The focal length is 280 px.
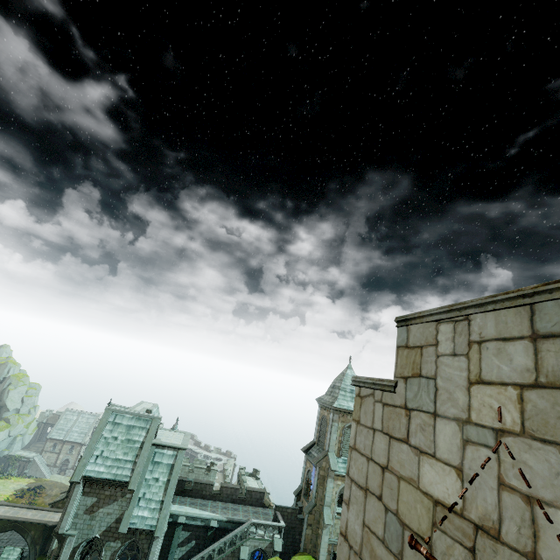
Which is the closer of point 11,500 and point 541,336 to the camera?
point 541,336

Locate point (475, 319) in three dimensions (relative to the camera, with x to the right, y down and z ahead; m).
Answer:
(1.87, 0.38, 2.68)

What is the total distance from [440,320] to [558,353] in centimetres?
116

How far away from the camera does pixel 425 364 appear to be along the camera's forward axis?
312cm

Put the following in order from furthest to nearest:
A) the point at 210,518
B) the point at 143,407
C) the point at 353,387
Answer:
1. the point at 143,407
2. the point at 353,387
3. the point at 210,518

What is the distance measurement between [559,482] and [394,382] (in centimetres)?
177

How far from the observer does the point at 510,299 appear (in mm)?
2373

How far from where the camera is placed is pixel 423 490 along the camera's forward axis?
2719 millimetres

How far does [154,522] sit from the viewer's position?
25.5 m

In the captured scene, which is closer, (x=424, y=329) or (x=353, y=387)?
(x=424, y=329)

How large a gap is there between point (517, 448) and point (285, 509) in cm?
3802

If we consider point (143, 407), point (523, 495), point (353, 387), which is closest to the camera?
point (523, 495)

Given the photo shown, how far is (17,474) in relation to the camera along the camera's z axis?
2564 inches

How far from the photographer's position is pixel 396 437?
325 cm

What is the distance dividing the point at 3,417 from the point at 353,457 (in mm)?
100452

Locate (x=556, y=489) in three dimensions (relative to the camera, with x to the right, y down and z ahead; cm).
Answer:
(175, 133, 177)

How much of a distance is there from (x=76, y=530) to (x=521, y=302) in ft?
120

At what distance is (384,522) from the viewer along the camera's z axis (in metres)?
3.08

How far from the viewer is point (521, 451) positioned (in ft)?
6.62

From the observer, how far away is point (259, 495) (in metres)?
34.0

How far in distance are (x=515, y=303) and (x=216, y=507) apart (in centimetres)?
3981

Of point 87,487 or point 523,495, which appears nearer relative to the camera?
point 523,495

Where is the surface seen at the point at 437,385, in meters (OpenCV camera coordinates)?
(1.62, 1.08, 2.88)
